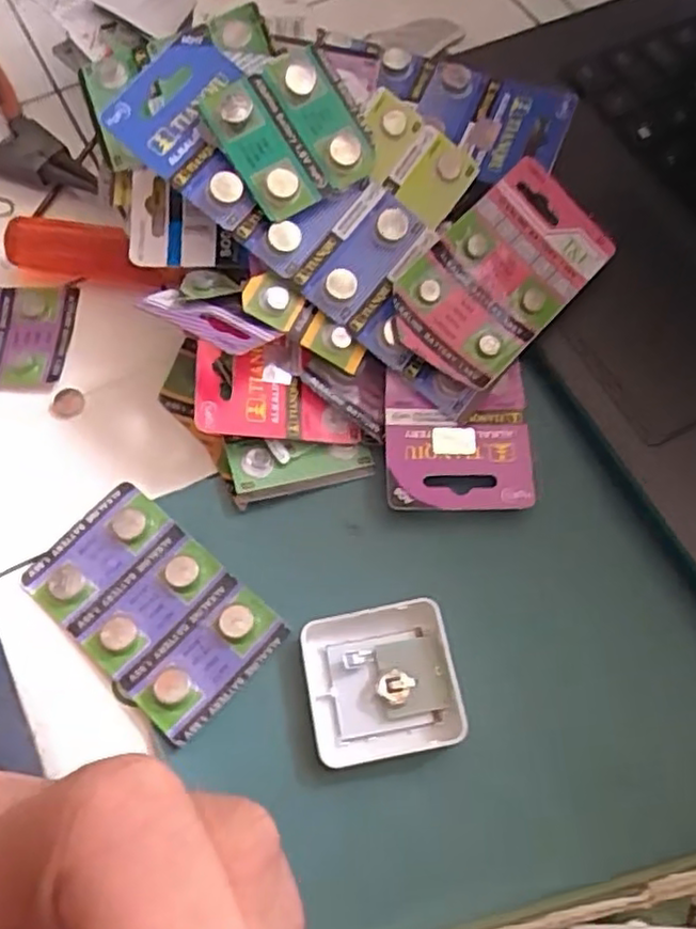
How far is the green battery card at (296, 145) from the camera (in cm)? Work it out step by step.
Opposite edges: (269, 58), (339, 193)
Actual size ≈ 5.3 cm
Size in the image = √((339 − 269)² + (193 − 58)²) = 152 px
Focal length ≈ 740 px
Distance = focal length × actual size ÷ size in the image = 740 × 5.3 ÷ 152 = 25.8 cm
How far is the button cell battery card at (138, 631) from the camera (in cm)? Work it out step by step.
Opposite edges: (65, 533), (231, 698)
Actual size ≈ 7.9 cm
Size in the image = √((231 − 65)² + (698 − 533)²) = 234 px
Distance = focal length × actual size ÷ size in the image = 740 × 7.9 ÷ 234 = 25.0 cm
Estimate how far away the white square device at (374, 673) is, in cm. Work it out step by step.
Opposite edges: (308, 702), (455, 671)
Actual size ≈ 4.7 cm
Size in the image = √((455 − 308)² + (702 − 671)²) = 150 px
Distance = focal length × actual size ÷ size in the image = 740 × 4.7 ÷ 150 = 23.2 cm
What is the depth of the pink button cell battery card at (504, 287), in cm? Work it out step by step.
Opposite edges: (571, 198), (414, 354)
Actual size ≈ 8.1 cm
Size in the image = √((571 − 414)² + (354 − 198)²) = 221 px
Distance = focal length × actual size ÷ size in the image = 740 × 8.1 ÷ 221 = 27.1 cm
